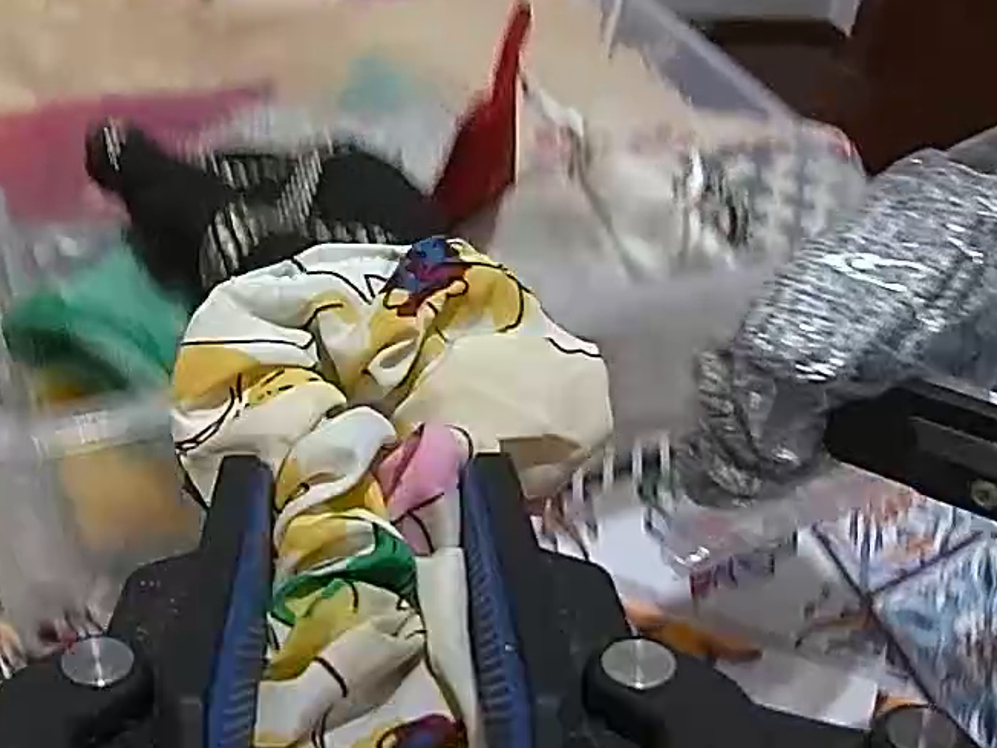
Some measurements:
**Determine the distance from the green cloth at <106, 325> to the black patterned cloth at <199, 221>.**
0.032 metres

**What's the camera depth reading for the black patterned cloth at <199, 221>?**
0.212 metres

